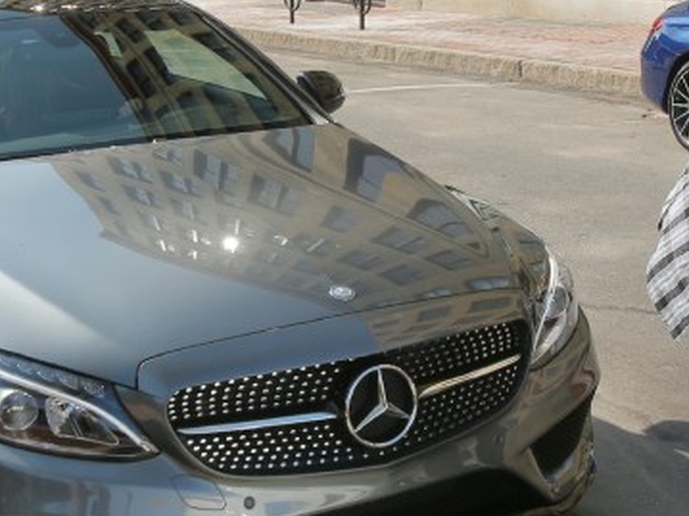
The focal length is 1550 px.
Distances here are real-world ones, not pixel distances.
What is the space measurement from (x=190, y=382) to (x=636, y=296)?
418 cm

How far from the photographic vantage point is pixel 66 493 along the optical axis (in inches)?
142

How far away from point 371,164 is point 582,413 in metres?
1.21

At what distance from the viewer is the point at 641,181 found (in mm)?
10313

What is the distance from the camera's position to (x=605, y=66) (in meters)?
15.7

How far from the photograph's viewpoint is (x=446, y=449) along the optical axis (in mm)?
3842

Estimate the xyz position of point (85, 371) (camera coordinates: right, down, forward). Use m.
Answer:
(-0.62, 0.27, 3.69)

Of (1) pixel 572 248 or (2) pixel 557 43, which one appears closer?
(1) pixel 572 248

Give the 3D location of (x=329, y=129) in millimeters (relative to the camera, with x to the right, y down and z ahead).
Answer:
(-53, -447, 5452)

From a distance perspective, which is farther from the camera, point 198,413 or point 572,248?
point 572,248

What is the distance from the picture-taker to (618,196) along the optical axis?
9808mm

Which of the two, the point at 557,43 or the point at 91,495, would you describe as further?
the point at 557,43

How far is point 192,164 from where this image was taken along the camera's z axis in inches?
192

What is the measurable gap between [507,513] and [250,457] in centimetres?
79

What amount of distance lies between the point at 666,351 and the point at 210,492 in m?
3.44

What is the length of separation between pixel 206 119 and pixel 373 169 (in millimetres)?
692

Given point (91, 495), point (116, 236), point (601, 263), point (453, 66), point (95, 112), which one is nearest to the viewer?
point (91, 495)

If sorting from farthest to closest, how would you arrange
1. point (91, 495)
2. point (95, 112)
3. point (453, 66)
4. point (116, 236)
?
point (453, 66), point (95, 112), point (116, 236), point (91, 495)

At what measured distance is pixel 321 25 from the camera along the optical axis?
23.1 metres

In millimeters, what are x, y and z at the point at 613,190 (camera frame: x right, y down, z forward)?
(1727, -429, 9998)

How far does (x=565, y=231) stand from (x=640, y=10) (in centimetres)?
1239

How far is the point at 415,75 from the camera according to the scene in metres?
17.3

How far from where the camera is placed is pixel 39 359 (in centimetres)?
374
